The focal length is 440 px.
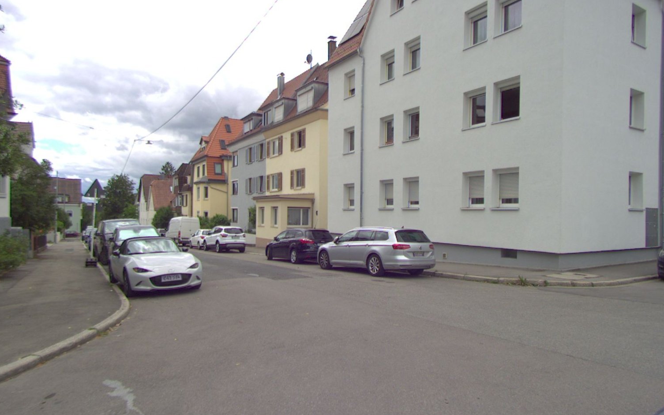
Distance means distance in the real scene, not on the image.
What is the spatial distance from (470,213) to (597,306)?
800 centimetres

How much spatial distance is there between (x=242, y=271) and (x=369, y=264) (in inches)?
157

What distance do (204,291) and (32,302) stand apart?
3.34m

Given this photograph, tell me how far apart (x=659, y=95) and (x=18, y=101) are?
19951 mm

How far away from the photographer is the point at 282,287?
1012 cm

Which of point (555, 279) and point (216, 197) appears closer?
point (555, 279)

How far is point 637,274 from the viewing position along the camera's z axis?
12.4 metres

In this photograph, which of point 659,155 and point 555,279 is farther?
point 659,155

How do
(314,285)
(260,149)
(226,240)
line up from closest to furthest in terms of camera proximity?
1. (314,285)
2. (226,240)
3. (260,149)

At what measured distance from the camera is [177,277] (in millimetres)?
9411

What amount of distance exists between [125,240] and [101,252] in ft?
28.9

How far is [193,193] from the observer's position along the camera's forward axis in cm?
6192

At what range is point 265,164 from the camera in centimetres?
3920

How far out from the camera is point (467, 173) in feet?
54.1

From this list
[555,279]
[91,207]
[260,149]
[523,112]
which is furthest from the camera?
[260,149]

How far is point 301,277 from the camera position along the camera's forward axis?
12146 millimetres

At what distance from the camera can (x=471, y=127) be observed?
16.1 m

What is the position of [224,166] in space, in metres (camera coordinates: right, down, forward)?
(-13.88, -5.18, 55.72)

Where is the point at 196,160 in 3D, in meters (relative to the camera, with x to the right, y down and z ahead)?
(-18.76, -6.24, 59.21)

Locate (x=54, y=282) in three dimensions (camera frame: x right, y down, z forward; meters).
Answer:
(-7.25, 1.89, 10.80)

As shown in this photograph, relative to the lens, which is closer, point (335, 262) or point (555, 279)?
point (555, 279)

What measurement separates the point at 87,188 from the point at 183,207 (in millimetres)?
52231

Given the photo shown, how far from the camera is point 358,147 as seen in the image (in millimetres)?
22098
